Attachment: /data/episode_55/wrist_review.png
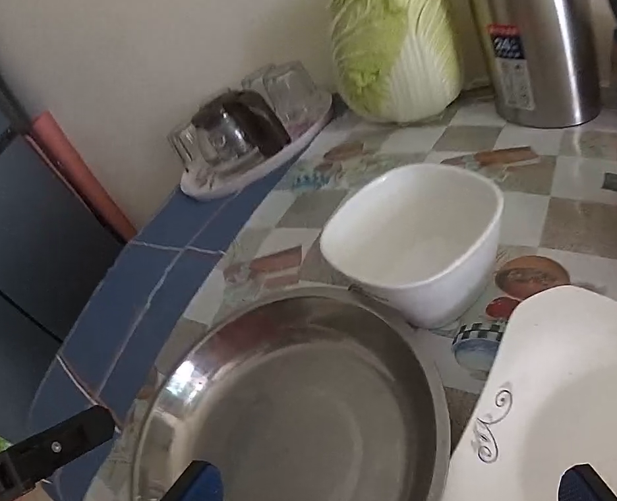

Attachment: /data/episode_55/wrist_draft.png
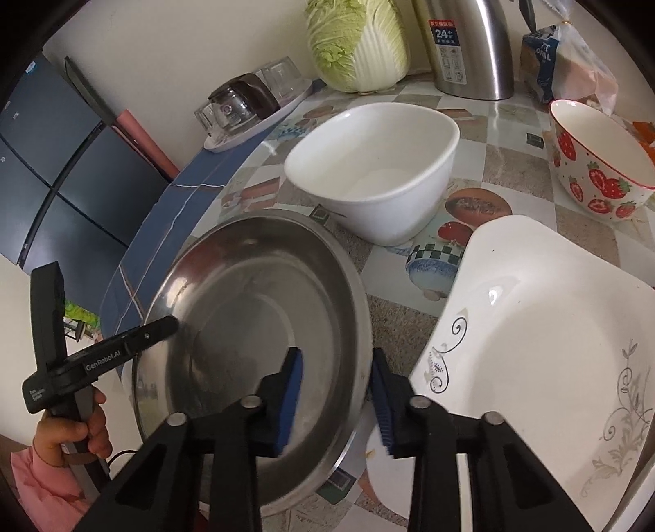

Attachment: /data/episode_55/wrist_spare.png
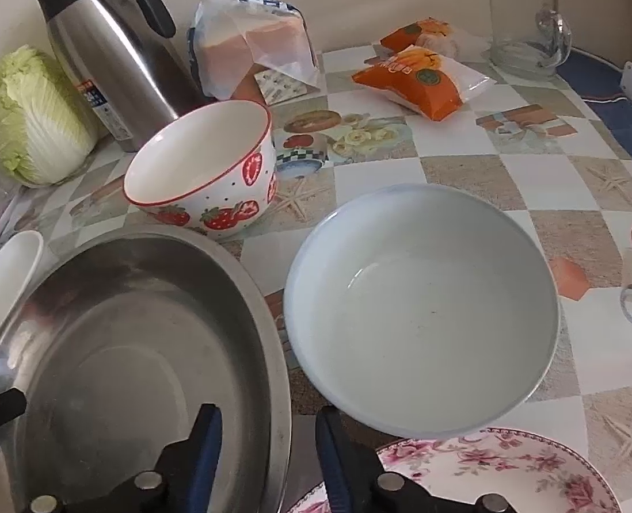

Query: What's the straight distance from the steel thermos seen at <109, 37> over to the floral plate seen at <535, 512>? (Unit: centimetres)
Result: 50.7 centimeters
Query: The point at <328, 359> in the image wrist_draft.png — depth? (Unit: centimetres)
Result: 14.7 centimeters
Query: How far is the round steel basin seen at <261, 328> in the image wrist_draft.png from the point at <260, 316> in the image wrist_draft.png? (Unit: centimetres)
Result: 0.9 centimeters
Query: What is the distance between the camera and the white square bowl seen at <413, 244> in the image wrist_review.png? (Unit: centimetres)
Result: 31.9 centimeters
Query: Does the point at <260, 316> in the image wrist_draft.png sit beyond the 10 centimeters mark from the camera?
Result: Yep
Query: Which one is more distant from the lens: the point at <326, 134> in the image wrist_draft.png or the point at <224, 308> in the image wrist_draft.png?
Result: The point at <224, 308> in the image wrist_draft.png
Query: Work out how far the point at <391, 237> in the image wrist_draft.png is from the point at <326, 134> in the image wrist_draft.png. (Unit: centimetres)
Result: 9.9 centimeters
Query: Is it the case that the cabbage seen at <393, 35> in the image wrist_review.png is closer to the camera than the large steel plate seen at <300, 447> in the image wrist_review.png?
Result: Nope
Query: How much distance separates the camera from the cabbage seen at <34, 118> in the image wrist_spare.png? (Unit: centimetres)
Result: 31.6 centimeters
